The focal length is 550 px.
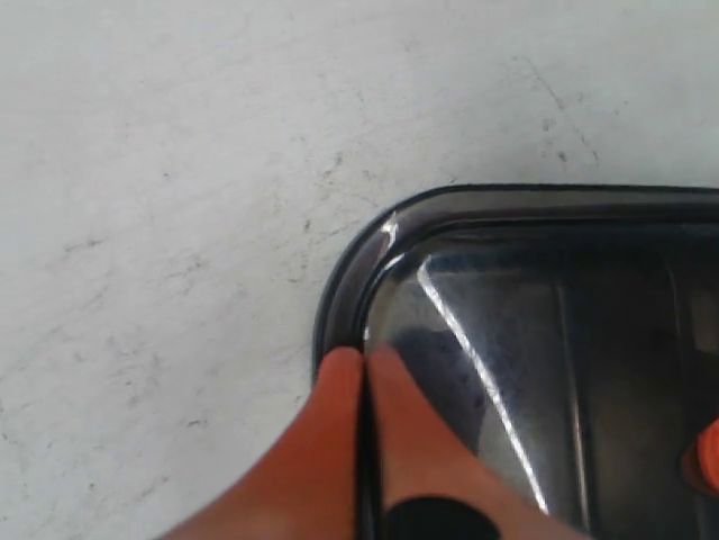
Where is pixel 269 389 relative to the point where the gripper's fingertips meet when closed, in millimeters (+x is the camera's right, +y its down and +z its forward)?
(-32, 18, 71)

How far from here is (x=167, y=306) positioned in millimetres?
184

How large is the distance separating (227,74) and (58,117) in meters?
0.06

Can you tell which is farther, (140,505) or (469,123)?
(469,123)

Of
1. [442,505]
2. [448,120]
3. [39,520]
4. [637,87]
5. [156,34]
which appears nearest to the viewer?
[442,505]

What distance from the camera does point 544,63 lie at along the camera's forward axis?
0.793 ft

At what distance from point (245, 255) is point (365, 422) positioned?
104mm

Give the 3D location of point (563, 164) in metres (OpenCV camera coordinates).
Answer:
(0.088, -0.034, 0.239)

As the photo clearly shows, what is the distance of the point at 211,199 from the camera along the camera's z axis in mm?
192

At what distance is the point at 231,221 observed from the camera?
193mm

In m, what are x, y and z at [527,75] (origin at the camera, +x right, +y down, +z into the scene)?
(0.072, -0.072, 0.238)

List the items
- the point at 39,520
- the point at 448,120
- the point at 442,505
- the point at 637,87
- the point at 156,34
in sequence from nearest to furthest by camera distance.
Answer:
the point at 442,505, the point at 39,520, the point at 156,34, the point at 448,120, the point at 637,87

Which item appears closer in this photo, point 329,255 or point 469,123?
point 329,255

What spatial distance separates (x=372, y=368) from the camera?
105 millimetres

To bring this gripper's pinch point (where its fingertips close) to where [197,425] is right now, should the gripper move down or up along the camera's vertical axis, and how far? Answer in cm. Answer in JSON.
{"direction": "down", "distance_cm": 2.7}

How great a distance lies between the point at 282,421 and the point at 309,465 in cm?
12.3

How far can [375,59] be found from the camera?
0.713 ft

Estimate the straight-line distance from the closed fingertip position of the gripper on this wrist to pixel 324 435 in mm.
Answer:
39

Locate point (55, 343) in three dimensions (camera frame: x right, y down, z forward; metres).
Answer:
(-0.094, 0.031, 0.173)

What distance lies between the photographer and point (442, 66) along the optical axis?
22.6cm

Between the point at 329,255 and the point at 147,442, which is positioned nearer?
the point at 147,442

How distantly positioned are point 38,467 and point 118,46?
13.6cm

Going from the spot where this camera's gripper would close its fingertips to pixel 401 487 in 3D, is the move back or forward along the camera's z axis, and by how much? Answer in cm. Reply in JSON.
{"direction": "back", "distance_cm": 5.1}

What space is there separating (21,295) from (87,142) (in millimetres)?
52

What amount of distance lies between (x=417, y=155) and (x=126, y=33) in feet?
0.37

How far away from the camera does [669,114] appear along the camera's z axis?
259mm

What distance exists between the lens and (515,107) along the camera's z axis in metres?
0.23
